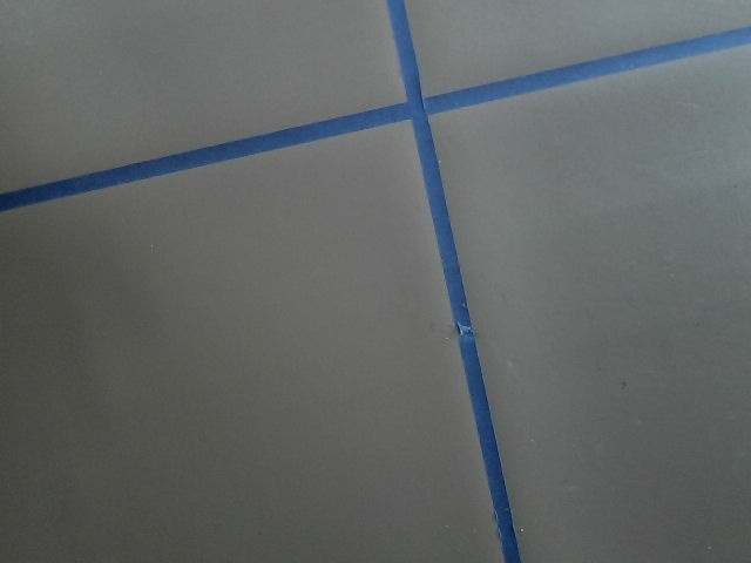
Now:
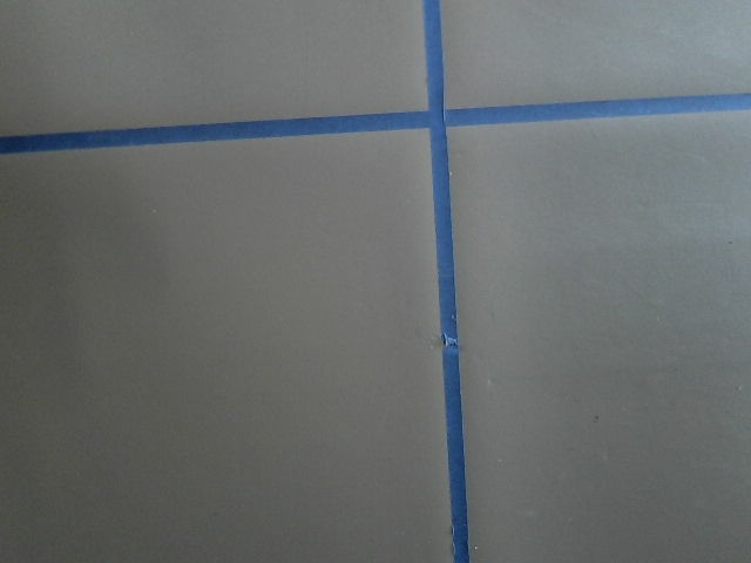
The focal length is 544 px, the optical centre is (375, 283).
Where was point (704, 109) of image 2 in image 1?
[689, 54]
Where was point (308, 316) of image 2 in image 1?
[319, 326]
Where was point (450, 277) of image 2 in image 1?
[454, 266]
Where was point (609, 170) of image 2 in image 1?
[600, 132]
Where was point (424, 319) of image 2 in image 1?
[435, 312]
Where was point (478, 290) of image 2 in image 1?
[485, 274]
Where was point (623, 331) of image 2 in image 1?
[639, 293]
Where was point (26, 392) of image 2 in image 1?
[57, 441]
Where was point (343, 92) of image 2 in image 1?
[318, 97]
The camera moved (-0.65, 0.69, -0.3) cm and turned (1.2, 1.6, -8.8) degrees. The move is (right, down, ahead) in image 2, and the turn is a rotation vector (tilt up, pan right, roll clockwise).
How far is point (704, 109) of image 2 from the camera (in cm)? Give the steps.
Match in image 1: (689, 54)
Lens distortion: small
With the camera's turn undone = (689, 54) rotated by (-1.2, -1.6, 8.8) degrees = (696, 119)
Parallax in y = 119 - 109 = 10 px
Pixels from centre = 119 - 283 = -164 px
Depth = (focal length * move down - pixels from centre * move ahead) / parallax = (544 * 0.69 - (-164) * (-0.3)) / 10 = (375.36 - 49.2) / 10 = 326.16 / 10 = 32.6 cm
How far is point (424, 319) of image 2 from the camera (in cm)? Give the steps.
Match in image 1: (435, 312)
Lens distortion: small
With the camera's turn undone = (435, 312) rotated by (-1.2, -1.6, 8.8) degrees = (414, 331)
Parallax in y = 331 - 319 = 12 px
Pixels from centre = 331 - 283 = 48 px
Depth = (focal length * move down - pixels from centre * move ahead) / parallax = (544 * 0.69 - 48 * (-0.3)) / 12 = (375.36 - (-14.4)) / 12 = 389.76 / 12 = 32.5 cm
